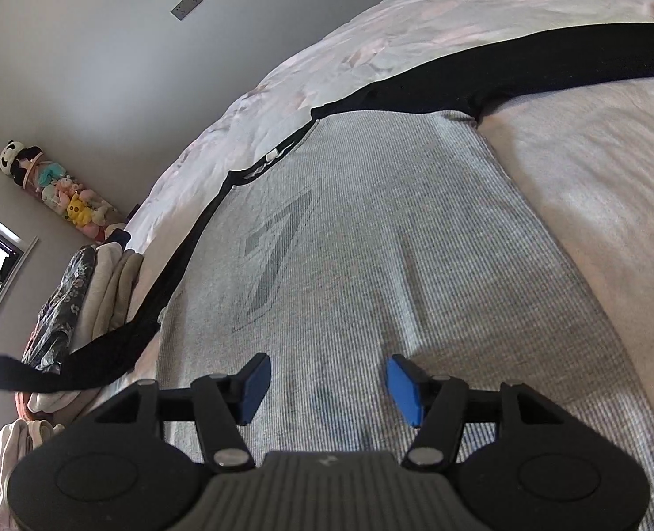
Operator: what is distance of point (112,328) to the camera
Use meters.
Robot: The camera is separated from point (112,328) by 0.427 meters.
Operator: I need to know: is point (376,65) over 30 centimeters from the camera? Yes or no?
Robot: Yes
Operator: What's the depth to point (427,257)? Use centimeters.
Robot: Along the camera's viewing axis, point (427,257) is 18.1 centimeters out.
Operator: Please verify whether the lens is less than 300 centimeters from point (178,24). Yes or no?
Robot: Yes
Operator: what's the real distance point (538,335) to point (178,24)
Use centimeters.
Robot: Going straight from point (538,335) to point (178,24) covers 194.9 centimeters.
